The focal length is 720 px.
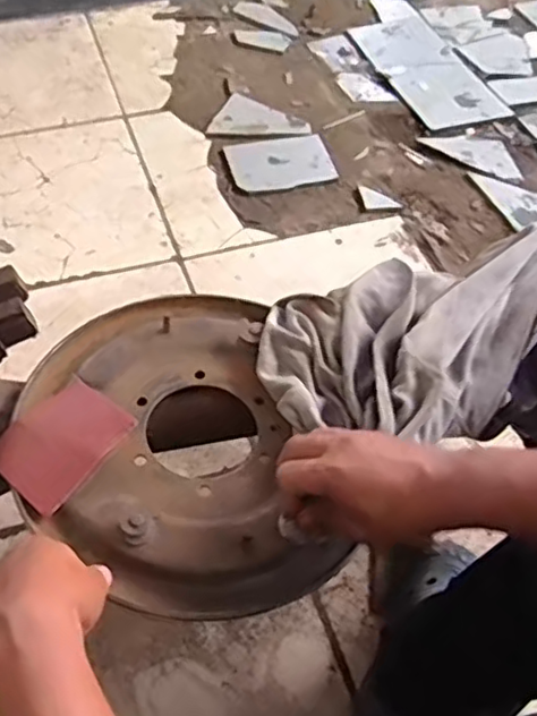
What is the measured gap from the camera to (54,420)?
563 millimetres

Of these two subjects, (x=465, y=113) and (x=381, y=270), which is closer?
(x=381, y=270)

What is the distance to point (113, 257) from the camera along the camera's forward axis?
1179 millimetres

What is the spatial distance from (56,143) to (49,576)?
1.102m

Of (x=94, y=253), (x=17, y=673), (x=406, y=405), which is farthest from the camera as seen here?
(x=94, y=253)

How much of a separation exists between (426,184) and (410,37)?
1.542 feet

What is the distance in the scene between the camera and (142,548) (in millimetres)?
508

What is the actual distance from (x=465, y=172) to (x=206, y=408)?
0.919 metres

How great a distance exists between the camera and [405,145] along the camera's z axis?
4.615ft

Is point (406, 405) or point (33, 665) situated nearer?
point (33, 665)

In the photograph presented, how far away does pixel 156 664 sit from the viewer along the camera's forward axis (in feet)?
2.637

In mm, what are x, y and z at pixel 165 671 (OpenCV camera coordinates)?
(-115, 352, 799)

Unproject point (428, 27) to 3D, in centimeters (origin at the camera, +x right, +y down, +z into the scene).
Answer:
(34.9, -72.4, 164.4)

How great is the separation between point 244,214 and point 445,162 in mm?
402

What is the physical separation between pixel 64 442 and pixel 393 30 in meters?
1.405

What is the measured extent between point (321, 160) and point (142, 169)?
1.068 feet

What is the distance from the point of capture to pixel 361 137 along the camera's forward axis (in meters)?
1.422

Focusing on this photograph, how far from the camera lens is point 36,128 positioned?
4.423 feet

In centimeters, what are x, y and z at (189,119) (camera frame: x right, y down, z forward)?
(-15.1, -45.4, 138.7)

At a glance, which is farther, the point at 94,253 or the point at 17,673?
the point at 94,253

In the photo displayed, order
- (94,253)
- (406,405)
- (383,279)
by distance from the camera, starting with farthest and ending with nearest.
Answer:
(94,253)
(383,279)
(406,405)

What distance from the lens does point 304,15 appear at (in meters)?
1.666

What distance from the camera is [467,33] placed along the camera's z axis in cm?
164.2
